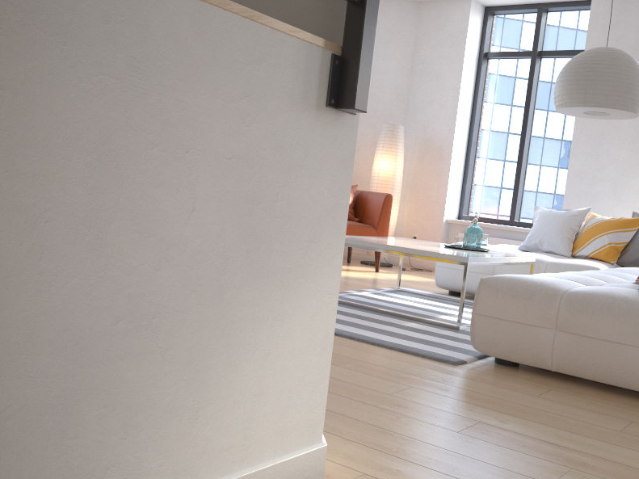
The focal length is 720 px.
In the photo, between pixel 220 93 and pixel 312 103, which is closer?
pixel 220 93

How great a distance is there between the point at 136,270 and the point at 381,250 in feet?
11.0

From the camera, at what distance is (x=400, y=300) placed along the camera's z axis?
16.9 ft

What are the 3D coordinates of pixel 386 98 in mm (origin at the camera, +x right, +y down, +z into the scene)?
(766, -1612, 8199)

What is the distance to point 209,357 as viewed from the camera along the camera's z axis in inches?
56.4

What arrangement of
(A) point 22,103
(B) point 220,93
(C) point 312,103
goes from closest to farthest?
(A) point 22,103
(B) point 220,93
(C) point 312,103

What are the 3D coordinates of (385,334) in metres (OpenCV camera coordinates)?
(0.35, 0.51, 3.78)

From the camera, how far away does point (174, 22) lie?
1.26 m

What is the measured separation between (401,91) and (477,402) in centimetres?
601

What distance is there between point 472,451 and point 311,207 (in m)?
0.99

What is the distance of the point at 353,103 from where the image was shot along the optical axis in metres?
1.62

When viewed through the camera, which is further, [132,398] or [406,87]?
[406,87]

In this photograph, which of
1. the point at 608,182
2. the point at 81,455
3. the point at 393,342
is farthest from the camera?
the point at 608,182

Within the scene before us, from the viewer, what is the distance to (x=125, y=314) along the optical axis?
4.12 feet

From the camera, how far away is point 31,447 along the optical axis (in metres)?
1.14

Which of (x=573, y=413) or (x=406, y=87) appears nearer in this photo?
(x=573, y=413)

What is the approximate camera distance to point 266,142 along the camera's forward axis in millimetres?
1485

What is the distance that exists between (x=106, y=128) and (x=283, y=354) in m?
0.68

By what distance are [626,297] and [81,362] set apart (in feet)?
8.28

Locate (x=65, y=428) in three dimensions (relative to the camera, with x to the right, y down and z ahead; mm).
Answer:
(-418, 312, 1187)

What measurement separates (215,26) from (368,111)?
6976 mm

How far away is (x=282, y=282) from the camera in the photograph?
1583 mm

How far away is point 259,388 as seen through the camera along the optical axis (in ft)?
5.14
